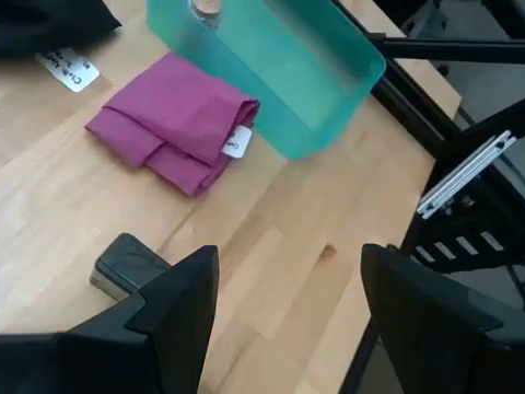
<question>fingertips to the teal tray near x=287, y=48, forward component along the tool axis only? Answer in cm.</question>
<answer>It's 41 cm.</answer>
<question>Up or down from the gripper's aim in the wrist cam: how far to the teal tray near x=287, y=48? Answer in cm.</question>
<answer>Nudge it 8 cm up.</answer>
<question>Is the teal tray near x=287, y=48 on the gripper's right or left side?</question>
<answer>The answer is right.</answer>
